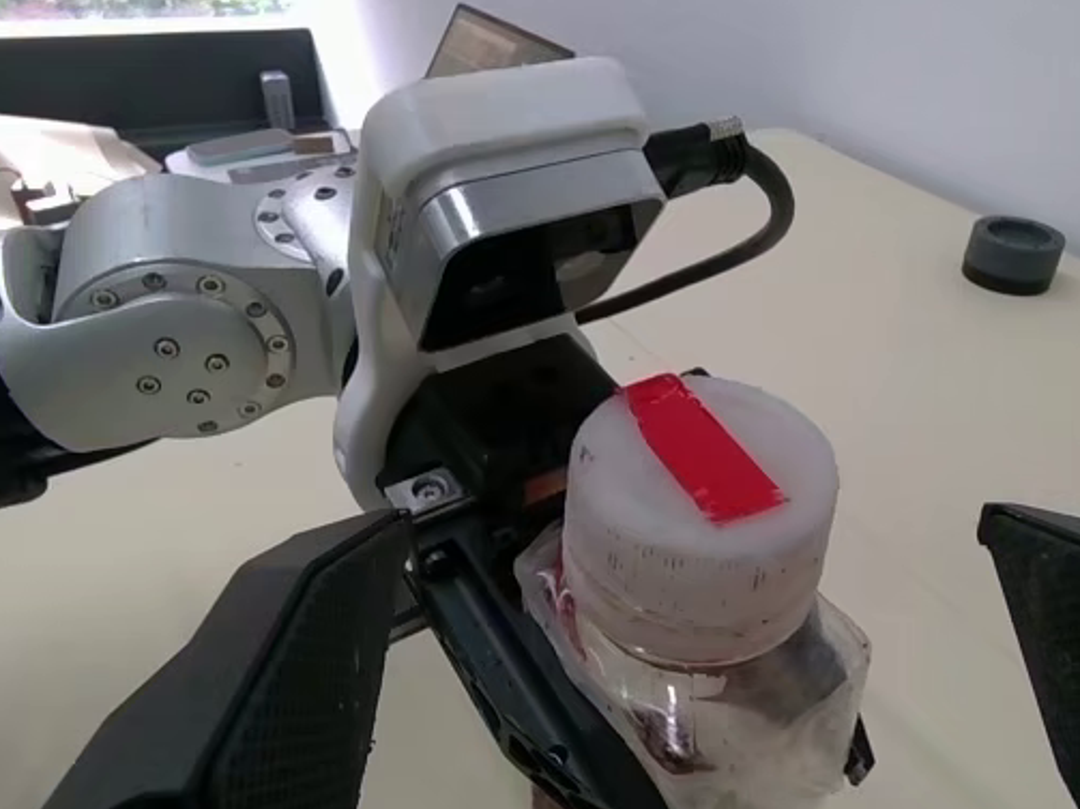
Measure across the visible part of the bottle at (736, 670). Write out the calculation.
Real span ≈ 4.8 cm
Edge pixels: (574, 680), (865, 663)
Apparent span = √((865 - 574)² + (680 - 663)²) = 291 px
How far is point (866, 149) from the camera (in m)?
0.802
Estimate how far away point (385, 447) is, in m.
0.190
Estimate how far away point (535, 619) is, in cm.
14.5
